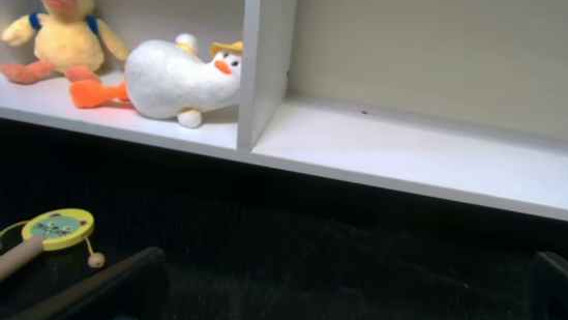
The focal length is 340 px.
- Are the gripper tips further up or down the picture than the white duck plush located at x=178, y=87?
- down
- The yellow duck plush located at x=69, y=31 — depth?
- approx. 38 cm
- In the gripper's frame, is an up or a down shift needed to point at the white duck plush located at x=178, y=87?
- down
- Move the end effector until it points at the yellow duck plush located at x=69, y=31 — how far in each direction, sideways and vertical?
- left 30 cm, then up 2 cm
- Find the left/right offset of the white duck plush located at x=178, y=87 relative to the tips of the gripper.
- left 14 cm
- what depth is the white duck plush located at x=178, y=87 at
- approx. 31 cm
